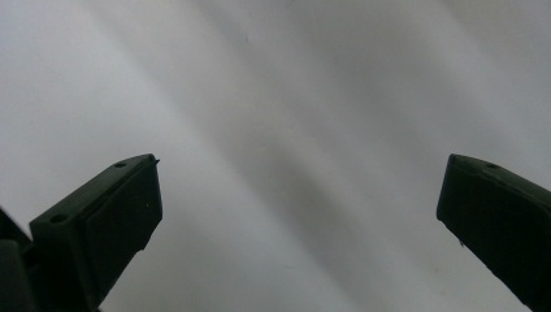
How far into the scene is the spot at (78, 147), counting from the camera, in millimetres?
Depth: 174 mm.
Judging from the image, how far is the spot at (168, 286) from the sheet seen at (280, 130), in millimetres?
I'd say 122 mm.
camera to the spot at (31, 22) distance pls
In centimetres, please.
I'd estimate 17.0 cm.
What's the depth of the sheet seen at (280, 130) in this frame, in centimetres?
That's 17.0 cm.
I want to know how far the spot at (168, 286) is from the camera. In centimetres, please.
About 17.9 cm from the camera.
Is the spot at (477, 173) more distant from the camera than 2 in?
yes
